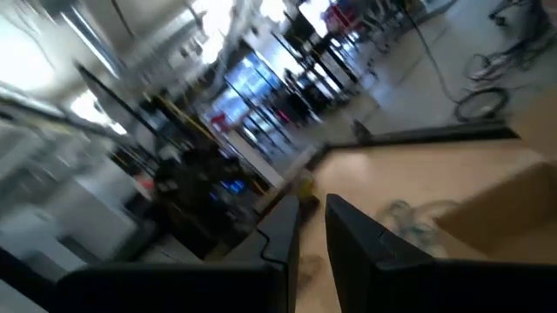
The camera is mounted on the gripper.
Aiming the tool tip at the small cardboard box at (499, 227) without moving forward requires 0.175 m to the right and 0.083 m down.
For the fingertips to be even with the small cardboard box, the arm must advance 0.105 m.
